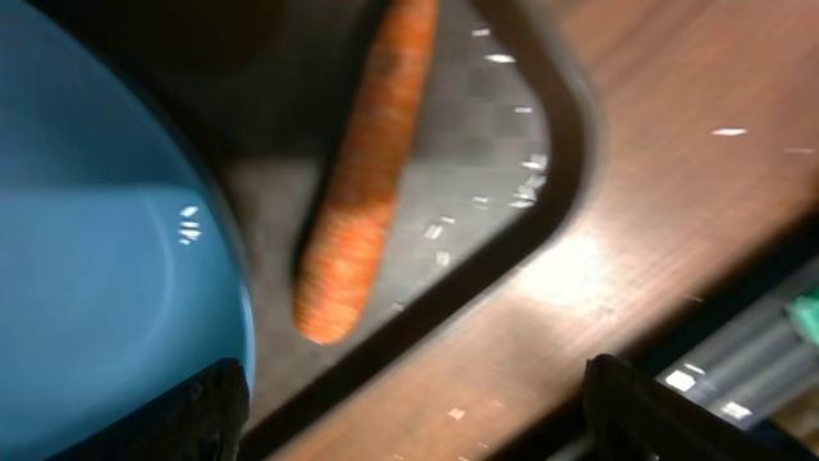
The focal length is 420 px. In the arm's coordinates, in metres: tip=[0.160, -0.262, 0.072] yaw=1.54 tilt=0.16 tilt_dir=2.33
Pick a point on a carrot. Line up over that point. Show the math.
Carrot: pixel (358, 204)
Where the gripper would land: (388, 250)
Gap right in the image ≈ -0.011 m
Gap up in the image ≈ 0.025 m
Image right, in the arm's axes = (cos(yaw), sin(yaw)) = (cos(1.54), sin(1.54)) = (0.031, 1.000)
Image up, in the arm's axes = (-sin(yaw), cos(yaw)) = (-1.000, 0.031)
Move = gap right × image right + gap up × image up = -0.011 × (0.031, 1.000) + 0.025 × (-1.000, 0.031) = (-0.025, -0.010) m
New position = tip + move = (0.160, -0.262) + (-0.025, -0.010) = (0.135, -0.272) m
Length of the move = √((-0.025)² + (-0.010)²) = 0.027 m
Lined up before the move (within 0.02 m)? 0.027 ≥ 0.02, so no
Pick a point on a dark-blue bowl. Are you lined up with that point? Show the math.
Dark-blue bowl: pixel (104, 256)
Where the gripper would land: (388, 250)
Gap right in the image ≈ -0.106 m
Gap up in the image ≈ 0.002 m
Image right, in the arm's axes = (cos(yaw), sin(yaw)) = (cos(1.54), sin(1.54)) = (0.031, 1.000)
Image up, in the arm's axes = (-sin(yaw), cos(yaw)) = (-1.000, 0.031)
Move = gap right × image right + gap up × image up = -0.106 × (0.031, 1.000) + 0.002 × (-1.000, 0.031) = (-0.005, -0.106) m
New position = tip + move = (0.160, -0.262) + (-0.005, -0.106) = (0.155, -0.368) m
Length of the move = √((-0.005)² + (-0.106)²) = 0.106 m
Lined up (within 0.02 m)? 0.106 ≥ 0.02, so no
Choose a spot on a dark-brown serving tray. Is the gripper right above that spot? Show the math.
Dark-brown serving tray: pixel (562, 167)
Where the gripper would land: (388, 250)
Gap right in the image ≈ 0.067 m
Gap up in the image ≈ 0.034 m
Image right, in the arm's axes = (cos(yaw), sin(yaw)) = (cos(1.54), sin(1.54)) = (0.031, 1.000)
Image up, in the arm's axes = (-sin(yaw), cos(yaw)) = (-1.000, 0.031)
Move = gap right × image right + gap up × image up = 0.067 × (0.031, 1.000) + 0.034 × (-1.000, 0.031) = (-0.032, 0.068) m
New position = tip + move = (0.160, -0.262) + (-0.032, 0.068) = (0.128, -0.194) m
Length of the move = √((-0.032)² + 0.068²) = 0.075 m
Lined up (within 0.02 m)? 0.075 ≥ 0.02, so no
